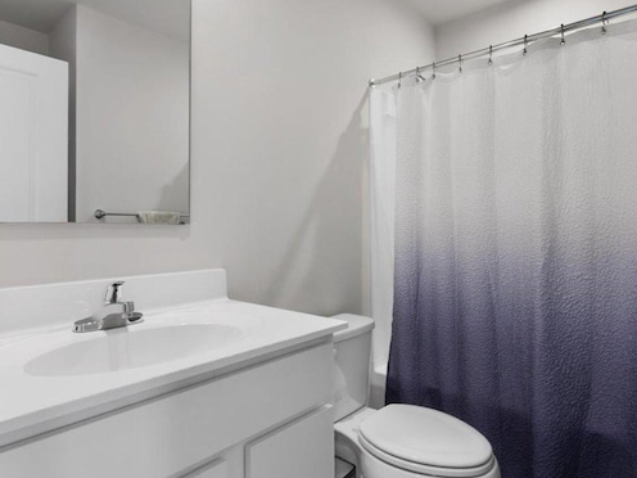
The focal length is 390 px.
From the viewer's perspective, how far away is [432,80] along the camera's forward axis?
169 cm

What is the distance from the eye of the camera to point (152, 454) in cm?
68

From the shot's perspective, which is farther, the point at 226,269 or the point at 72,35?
the point at 226,269

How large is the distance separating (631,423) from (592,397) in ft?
0.40

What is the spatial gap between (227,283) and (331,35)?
1.25 m

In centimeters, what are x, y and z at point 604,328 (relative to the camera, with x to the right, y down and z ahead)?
(97, 30, 127)

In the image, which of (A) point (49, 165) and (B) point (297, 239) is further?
(B) point (297, 239)

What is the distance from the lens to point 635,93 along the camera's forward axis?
3.94ft

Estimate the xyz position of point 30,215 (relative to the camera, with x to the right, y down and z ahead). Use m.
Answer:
(-0.73, -0.06, 1.04)

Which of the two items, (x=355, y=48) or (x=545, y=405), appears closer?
(x=545, y=405)

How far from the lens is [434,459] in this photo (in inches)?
46.1

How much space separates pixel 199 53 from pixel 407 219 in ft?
3.44

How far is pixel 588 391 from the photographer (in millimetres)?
1313

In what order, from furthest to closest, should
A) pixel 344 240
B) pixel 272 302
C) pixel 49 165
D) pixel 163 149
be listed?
pixel 344 240
pixel 272 302
pixel 163 149
pixel 49 165

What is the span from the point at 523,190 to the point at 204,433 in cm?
132

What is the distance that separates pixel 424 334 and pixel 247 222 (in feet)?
3.00

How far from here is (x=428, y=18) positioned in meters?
2.48

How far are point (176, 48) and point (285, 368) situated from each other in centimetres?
107

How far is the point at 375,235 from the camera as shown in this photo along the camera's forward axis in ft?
6.37

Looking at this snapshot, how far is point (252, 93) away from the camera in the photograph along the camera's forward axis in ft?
4.95

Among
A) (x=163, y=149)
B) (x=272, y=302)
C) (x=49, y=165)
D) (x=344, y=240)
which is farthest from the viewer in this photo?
(x=344, y=240)

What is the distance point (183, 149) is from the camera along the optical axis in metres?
1.30

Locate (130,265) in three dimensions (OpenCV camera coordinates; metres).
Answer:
(-0.56, 0.08, 1.21)
